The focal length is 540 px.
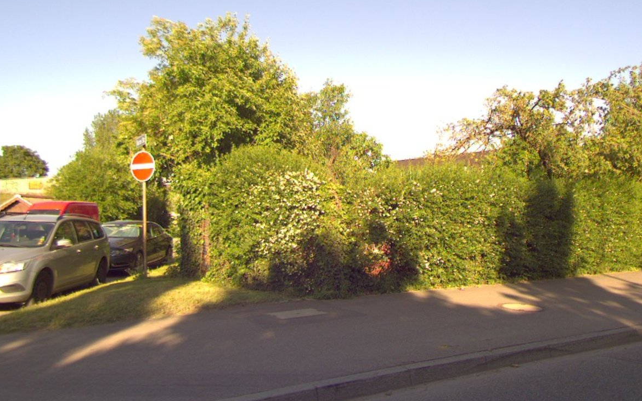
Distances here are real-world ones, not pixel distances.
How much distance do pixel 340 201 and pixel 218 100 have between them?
4660mm

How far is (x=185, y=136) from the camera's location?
12.4 metres

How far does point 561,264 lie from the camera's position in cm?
1183

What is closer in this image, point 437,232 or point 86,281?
point 437,232

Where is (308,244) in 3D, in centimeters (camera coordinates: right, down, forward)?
(-22, 76, 961)

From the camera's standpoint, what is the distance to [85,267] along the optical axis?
1080 cm

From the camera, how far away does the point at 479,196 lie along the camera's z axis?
34.4 feet

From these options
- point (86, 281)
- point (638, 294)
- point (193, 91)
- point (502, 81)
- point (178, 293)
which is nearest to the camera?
point (178, 293)

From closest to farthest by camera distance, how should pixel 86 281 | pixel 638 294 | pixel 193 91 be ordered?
1. pixel 638 294
2. pixel 86 281
3. pixel 193 91

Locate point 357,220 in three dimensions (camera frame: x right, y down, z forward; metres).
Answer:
(0.63, 0.34, 9.34)

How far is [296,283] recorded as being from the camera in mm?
9348

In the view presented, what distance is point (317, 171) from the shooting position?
31.7 ft

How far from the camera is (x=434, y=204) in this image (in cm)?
1001

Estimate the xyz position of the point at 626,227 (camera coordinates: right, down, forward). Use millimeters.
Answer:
(7486, 640, 13185)

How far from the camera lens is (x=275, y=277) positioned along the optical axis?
31.3 feet

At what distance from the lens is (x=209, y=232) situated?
9962 mm

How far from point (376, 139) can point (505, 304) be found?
20.4m

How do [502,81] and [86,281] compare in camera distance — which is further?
[502,81]

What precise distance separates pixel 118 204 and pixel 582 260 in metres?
32.6

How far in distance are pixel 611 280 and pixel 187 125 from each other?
9.43m

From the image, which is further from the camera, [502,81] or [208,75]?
[208,75]

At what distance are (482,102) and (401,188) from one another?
10.4 ft

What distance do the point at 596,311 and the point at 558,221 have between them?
15.5 ft
